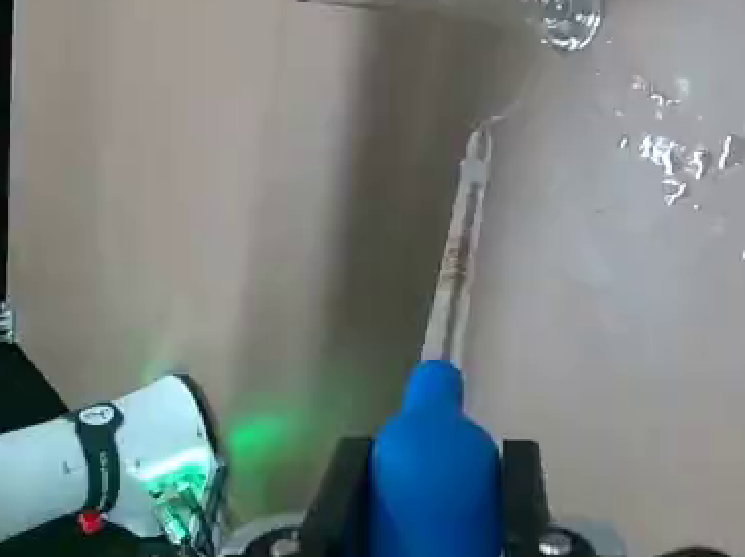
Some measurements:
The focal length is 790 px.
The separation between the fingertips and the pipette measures 1.0 inches.
